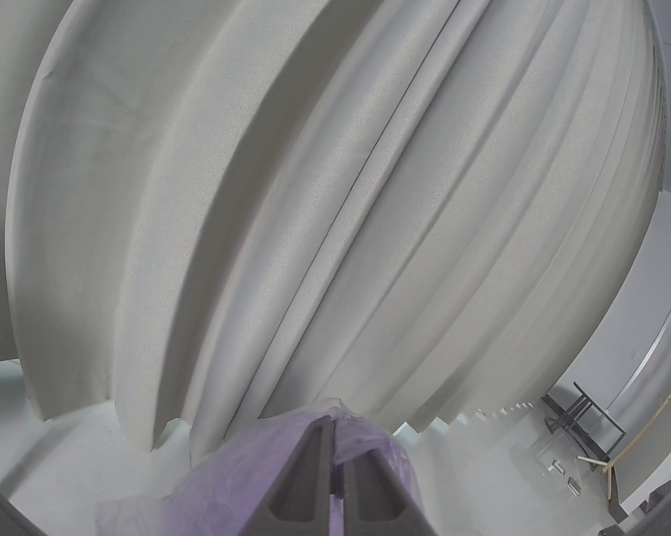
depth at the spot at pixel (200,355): 34.5 cm
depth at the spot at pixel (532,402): 150.7 cm
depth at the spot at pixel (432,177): 30.4 cm
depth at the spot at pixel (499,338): 63.6 cm
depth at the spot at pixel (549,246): 53.5 cm
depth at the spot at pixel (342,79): 25.0 cm
